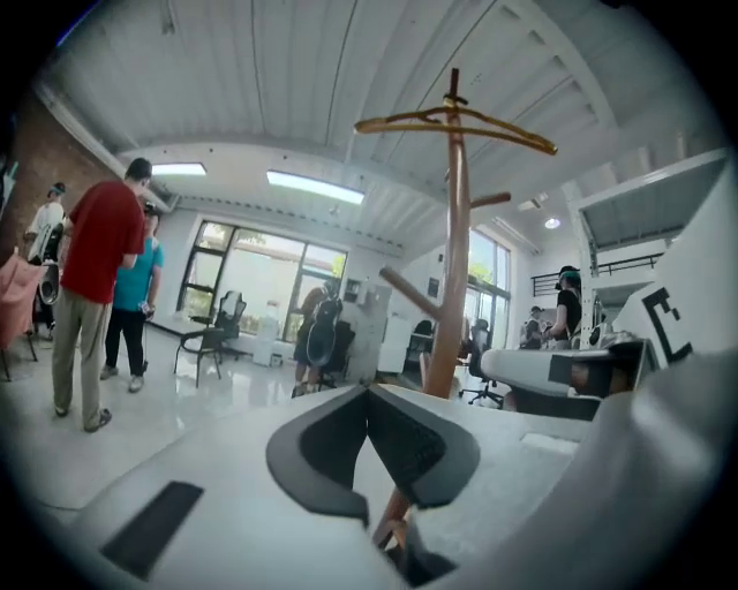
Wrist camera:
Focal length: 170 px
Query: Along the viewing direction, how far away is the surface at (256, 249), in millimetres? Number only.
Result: 3283
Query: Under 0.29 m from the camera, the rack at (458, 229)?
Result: Yes.
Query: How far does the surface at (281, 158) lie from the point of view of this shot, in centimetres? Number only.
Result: 182.6
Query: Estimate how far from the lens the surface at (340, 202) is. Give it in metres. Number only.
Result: 2.703
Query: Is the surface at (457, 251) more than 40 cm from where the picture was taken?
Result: No.
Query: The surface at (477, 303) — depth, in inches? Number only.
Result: 141.3
